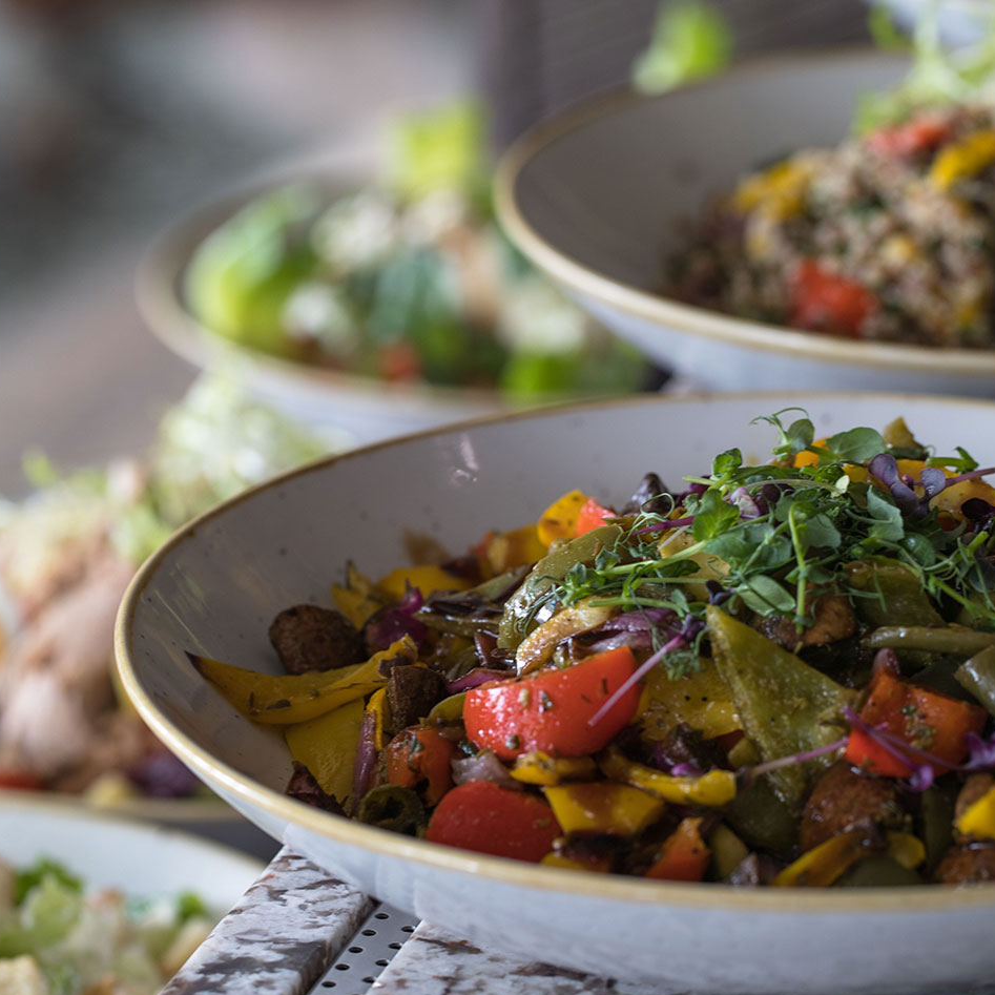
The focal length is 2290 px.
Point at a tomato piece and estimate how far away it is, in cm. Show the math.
Pixel: (555, 708)
Edges: (465, 730), (641, 687)
Apparent span = sqrt((641 - 465)^2 + (730 - 687)^2) = 181 px
Real span ≈ 3.4 cm
Distance = focal length * real span / apparent span = 2290 * 3.4 / 181 = 43.0 cm
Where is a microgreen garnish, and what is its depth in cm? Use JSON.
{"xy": [802, 541], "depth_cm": 43.5}
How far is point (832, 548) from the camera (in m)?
0.438
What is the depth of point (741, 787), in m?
0.426
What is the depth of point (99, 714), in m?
0.775
